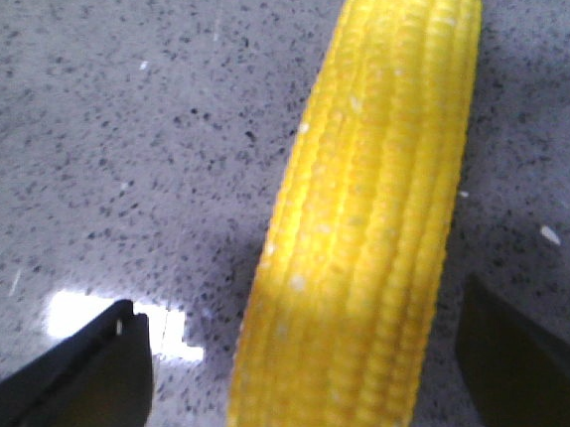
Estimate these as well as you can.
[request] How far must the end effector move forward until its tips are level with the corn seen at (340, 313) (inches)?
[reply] 0.3 inches
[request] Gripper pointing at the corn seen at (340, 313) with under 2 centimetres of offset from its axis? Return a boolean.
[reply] True
